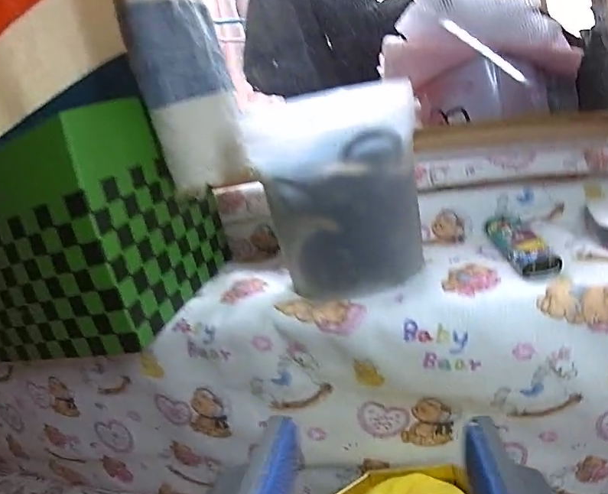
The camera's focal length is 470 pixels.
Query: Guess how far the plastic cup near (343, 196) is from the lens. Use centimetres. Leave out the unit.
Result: 22.4
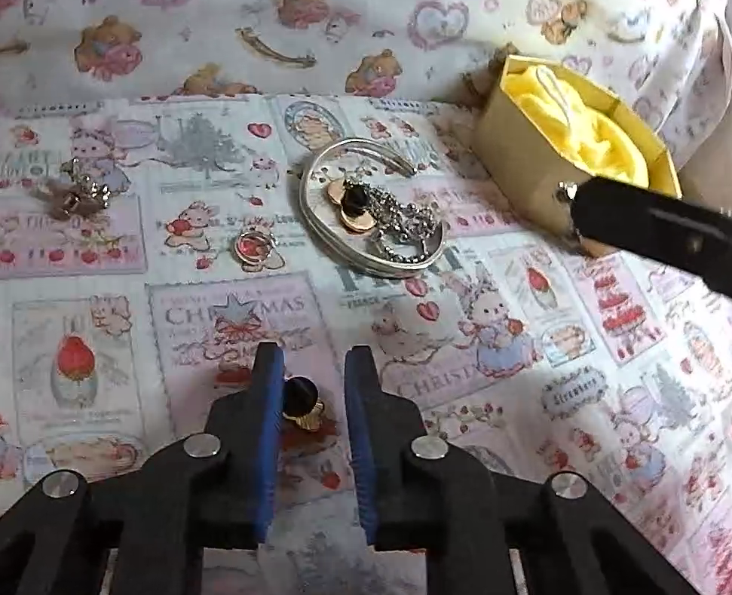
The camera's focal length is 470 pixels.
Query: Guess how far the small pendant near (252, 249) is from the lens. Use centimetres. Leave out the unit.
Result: 15.3
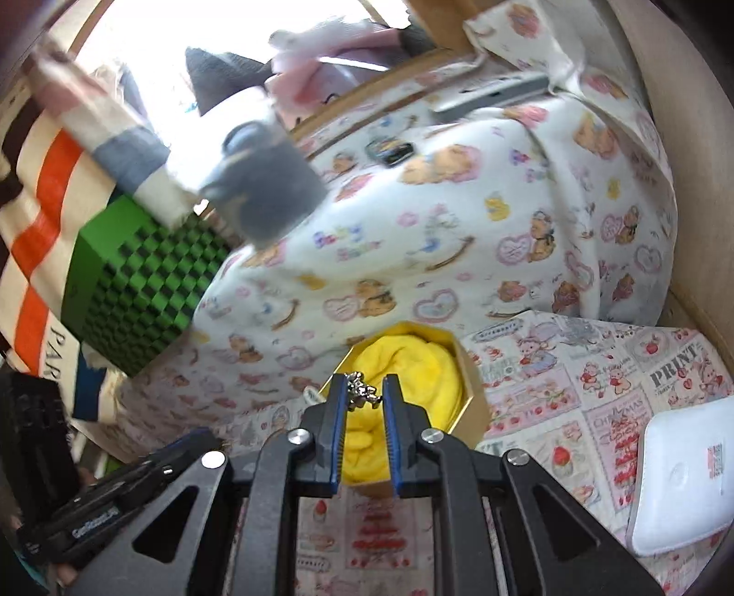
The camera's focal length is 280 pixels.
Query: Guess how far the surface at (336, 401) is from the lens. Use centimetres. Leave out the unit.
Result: 9.6
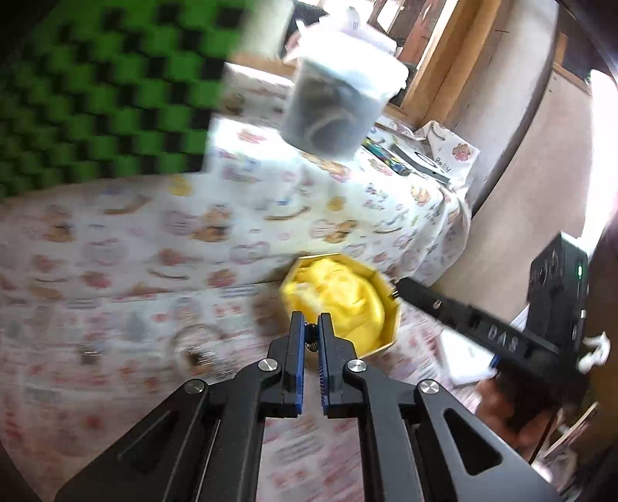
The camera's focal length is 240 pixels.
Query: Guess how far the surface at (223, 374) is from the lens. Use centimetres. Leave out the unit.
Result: 17.6
